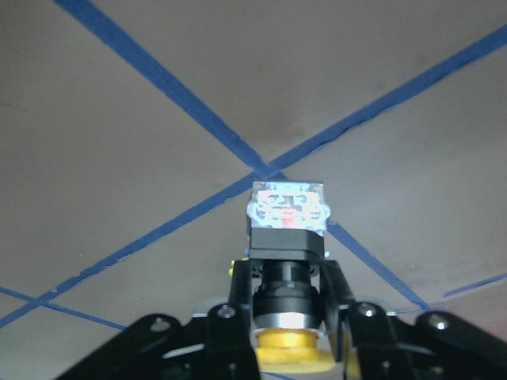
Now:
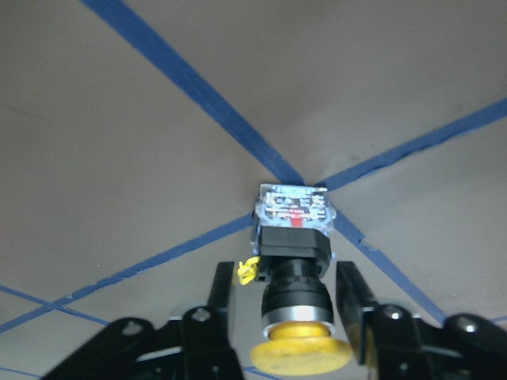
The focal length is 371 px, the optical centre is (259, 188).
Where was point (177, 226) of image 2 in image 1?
[152, 210]
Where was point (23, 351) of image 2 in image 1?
[9, 355]
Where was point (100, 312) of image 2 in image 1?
[84, 306]
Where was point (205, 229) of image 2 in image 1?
[178, 211]
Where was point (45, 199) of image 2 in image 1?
[28, 188]
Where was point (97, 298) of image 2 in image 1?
[80, 290]
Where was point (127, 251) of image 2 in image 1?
[108, 238]
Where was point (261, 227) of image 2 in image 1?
moved
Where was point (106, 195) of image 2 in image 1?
[85, 181]
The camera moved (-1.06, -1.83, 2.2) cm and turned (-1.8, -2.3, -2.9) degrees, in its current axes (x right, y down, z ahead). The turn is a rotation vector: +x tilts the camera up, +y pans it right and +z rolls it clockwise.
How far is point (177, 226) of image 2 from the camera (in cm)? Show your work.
Match in image 1: (152, 210)
Lens distortion: small
With the camera's turn undone = (152, 210) rotated by (1.8, 2.3, 2.9) degrees = (167, 193)
Shift in y = 193 - 226 = -33 px
Pixels from centre = 193 - 188 = 5 px
Depth = (focal length × move down - pixels from centre × move ahead) / shift = (371 × (-1.83) - 5 × 2.2) / (-33) = (-678.93 - 11) / (-33) = -689.93 / (-33) = 20.9 cm
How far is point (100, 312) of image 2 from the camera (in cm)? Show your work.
Match in image 1: (84, 306)
Lens distortion: small
With the camera's turn undone = (84, 306) rotated by (1.8, 2.3, 2.9) degrees = (98, 283)
Shift in y = 283 - 312 = -29 px
Pixels from centre = 283 - 188 = 95 px
Depth = (focal length × move down - pixels from centre × move ahead) / shift = (371 × (-1.83) - 95 × 2.2) / (-29) = (-678.93 - 209) / (-29) = -887.93 / (-29) = 30.6 cm
